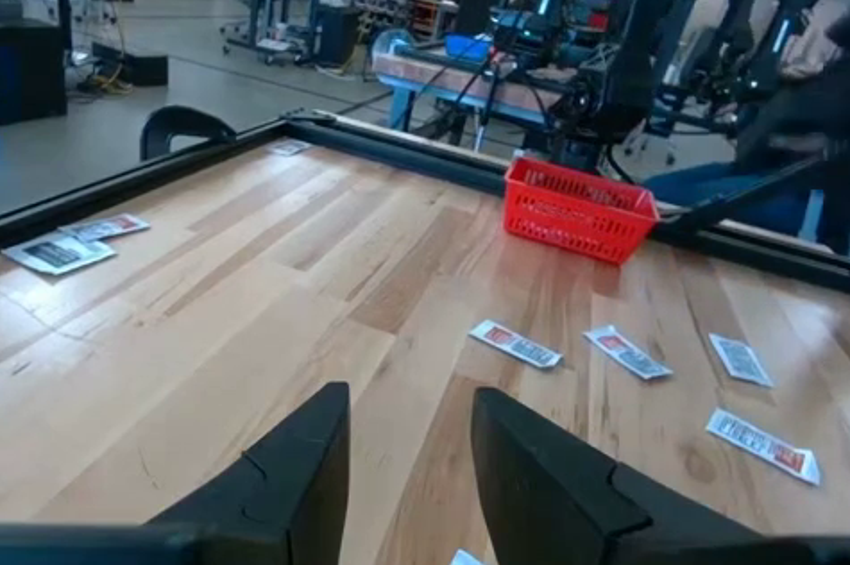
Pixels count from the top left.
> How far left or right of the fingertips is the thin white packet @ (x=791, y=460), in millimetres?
Right: 254 millimetres
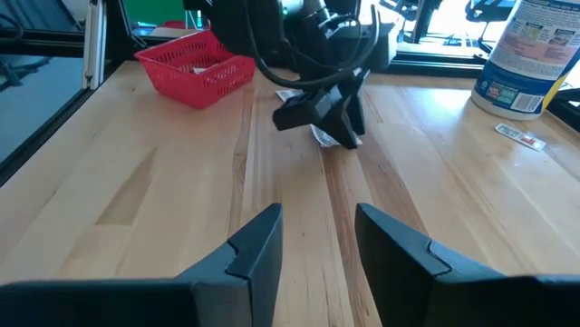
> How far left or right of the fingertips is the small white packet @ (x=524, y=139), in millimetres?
Right: 316 millimetres
